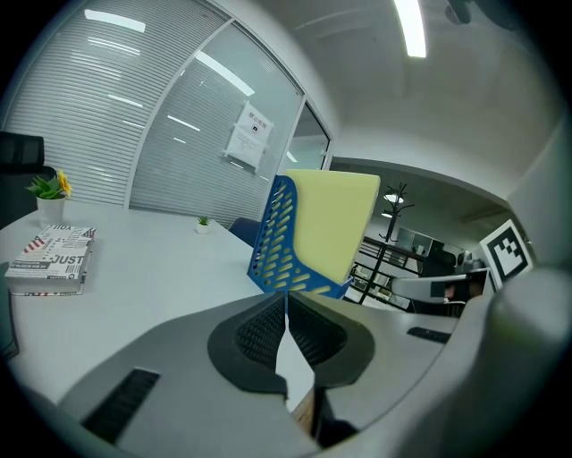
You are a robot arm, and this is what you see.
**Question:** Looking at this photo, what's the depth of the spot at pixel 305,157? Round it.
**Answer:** 179 centimetres.

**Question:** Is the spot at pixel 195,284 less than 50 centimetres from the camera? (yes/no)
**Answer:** Yes.

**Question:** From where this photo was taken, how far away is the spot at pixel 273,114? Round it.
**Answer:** 104 centimetres.

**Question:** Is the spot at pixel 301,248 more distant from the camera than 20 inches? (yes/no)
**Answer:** No.

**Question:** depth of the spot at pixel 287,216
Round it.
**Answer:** 30 centimetres.

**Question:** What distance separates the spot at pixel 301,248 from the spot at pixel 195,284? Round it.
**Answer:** 25 centimetres.

